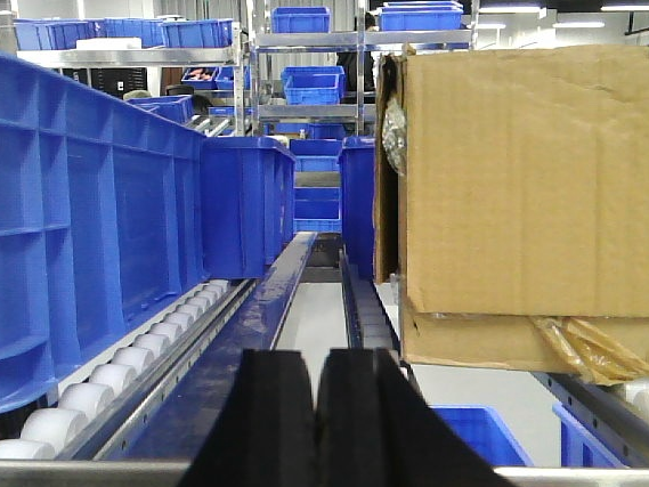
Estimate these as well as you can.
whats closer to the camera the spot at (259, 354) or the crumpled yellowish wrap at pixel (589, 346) The spot at (259, 354), by the look of it.
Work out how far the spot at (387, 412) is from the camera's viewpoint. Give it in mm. The depth is 89 millimetres.
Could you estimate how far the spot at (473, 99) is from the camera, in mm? The camera is 328 millimetres from the spot at (473, 99).
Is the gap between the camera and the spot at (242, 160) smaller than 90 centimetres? Yes.
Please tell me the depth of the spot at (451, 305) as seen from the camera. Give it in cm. Around 33.5 centimetres.
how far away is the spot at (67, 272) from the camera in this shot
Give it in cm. The camera is 29.5 centimetres from the spot at (67, 272).
